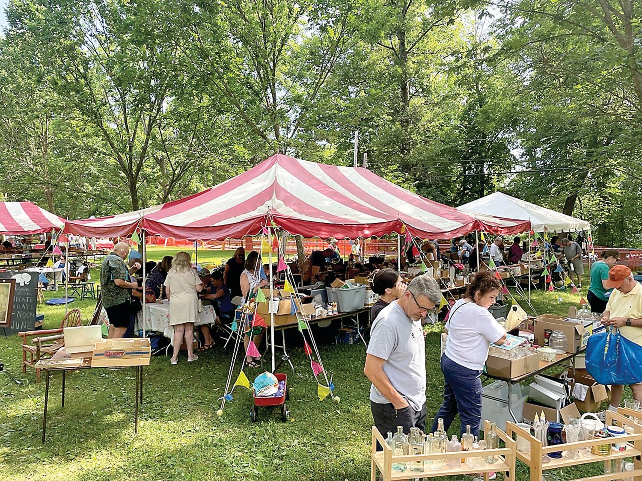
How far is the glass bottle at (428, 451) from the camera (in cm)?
240.0
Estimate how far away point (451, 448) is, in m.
2.471
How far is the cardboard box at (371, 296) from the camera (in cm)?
708.6
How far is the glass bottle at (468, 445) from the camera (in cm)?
248.8
